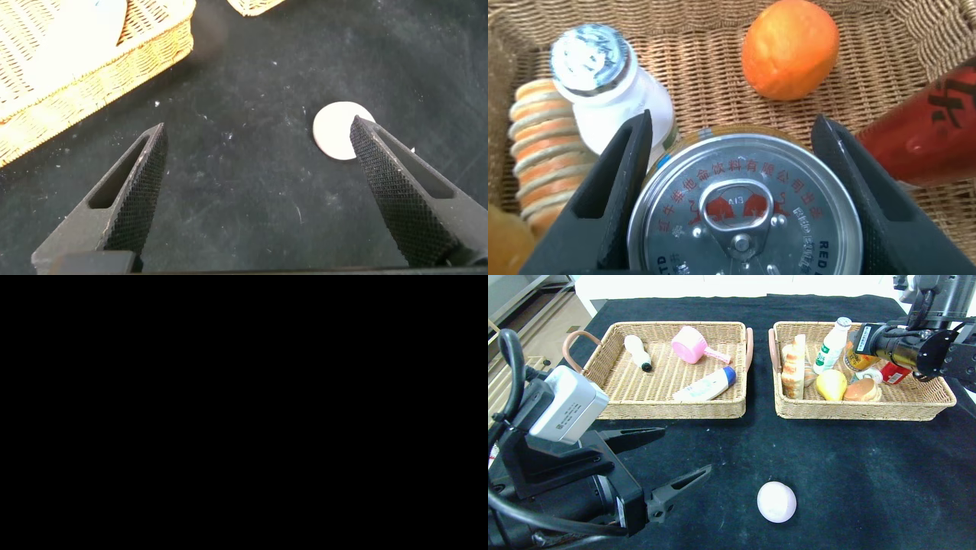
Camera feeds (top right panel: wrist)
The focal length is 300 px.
Input: To grasp the orange near [790, 49], what opening width is needed?
Output: 7.4 centimeters
Input: What's the z-distance of the orange near [790, 49] from the camera?
Output: 20.6 centimeters
